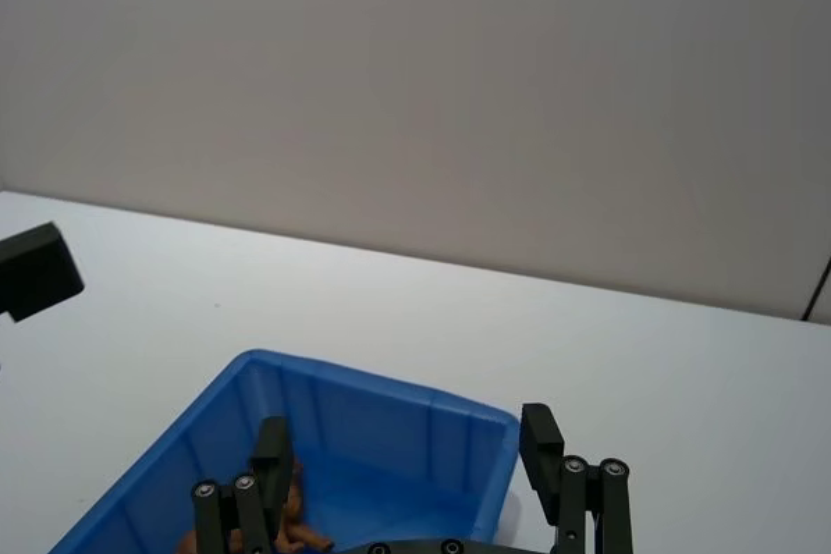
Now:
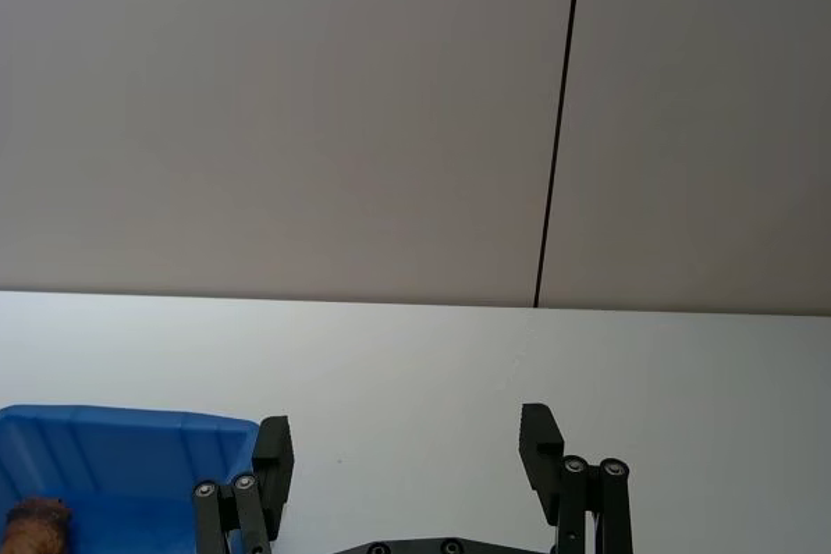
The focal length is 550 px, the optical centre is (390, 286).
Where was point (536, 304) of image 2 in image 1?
[806, 317]
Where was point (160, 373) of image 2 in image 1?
[374, 333]
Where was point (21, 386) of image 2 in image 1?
[242, 325]
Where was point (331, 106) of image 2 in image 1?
[602, 58]
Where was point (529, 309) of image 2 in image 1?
[801, 323]
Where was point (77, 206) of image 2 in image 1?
[302, 151]
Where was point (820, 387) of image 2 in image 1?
out of view
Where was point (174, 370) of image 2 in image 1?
[388, 333]
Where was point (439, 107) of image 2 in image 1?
[742, 66]
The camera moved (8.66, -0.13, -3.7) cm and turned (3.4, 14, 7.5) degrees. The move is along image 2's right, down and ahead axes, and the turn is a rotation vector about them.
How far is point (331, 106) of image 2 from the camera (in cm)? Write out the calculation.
In image 1: (602, 58)
Lens distortion: small
With the camera's turn undone = (602, 58) rotated by (-3.4, -14, -7.5) degrees = (429, 91)
Disparity in x = 429 - 331 = 98 px
Pixels from centre = 429 - 390 = 39 px
Depth = (focal length * move right - pixels from centre * move ahead) / disparity = (550 * 8.66 - 39 * (-3.7)) / 98 = (4763 - (-144.3)) / 98 = 4907.3 / 98 = 50.1 cm
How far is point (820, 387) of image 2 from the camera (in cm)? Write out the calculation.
In image 1: out of view, so can't triangulate
Depth by eye ~ 45.7 cm
